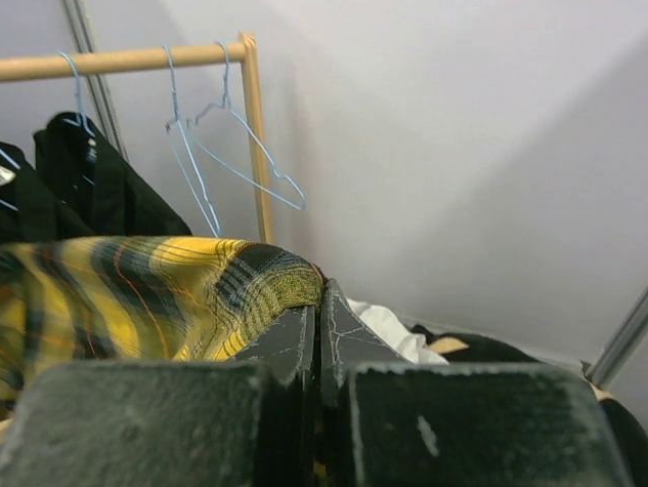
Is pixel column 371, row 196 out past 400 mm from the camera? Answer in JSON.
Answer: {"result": true}
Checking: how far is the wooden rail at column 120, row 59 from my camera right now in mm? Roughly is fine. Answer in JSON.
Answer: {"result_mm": 544}
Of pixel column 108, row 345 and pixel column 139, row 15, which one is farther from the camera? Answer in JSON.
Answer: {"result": "pixel column 139, row 15"}
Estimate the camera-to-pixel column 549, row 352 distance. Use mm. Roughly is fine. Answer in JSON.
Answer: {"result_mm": 844}
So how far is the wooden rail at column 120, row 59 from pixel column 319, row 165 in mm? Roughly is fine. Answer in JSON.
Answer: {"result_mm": 376}
